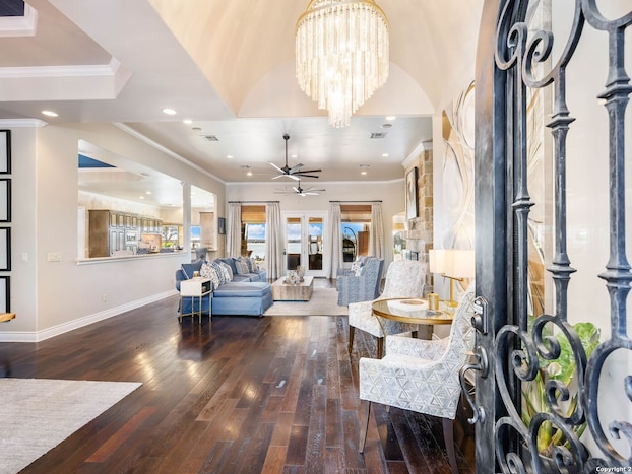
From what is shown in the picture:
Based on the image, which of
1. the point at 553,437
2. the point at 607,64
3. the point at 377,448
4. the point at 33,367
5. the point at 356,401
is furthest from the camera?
the point at 33,367

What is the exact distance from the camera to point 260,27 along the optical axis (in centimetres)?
331

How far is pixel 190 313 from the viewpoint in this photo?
18.0ft

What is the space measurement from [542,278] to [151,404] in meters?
2.88

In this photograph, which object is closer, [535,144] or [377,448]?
[535,144]

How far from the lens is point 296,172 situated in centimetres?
675

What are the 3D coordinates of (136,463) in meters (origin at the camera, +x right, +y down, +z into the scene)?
(-1.08, 1.37, 1.96)

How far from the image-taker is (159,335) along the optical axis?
4.50 m

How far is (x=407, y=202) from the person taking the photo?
729cm

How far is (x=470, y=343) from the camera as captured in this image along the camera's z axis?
73.7 inches

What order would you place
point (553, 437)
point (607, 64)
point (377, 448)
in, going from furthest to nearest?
1. point (377, 448)
2. point (553, 437)
3. point (607, 64)

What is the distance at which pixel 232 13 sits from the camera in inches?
113

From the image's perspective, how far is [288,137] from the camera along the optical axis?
19.6ft

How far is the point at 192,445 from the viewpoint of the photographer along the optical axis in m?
2.11

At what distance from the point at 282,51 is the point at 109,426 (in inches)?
158

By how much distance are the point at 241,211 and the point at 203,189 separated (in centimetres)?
191

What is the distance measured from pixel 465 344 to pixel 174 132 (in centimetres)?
574

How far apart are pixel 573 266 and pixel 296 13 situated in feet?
11.1

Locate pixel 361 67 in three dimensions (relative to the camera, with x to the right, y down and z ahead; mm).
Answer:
(353, -1320, 2495)

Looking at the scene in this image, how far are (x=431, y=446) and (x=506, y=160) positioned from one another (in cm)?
204

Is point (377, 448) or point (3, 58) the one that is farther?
point (3, 58)

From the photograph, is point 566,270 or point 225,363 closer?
point 566,270

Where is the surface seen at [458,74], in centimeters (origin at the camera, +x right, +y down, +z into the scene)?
(140, -160, 314)
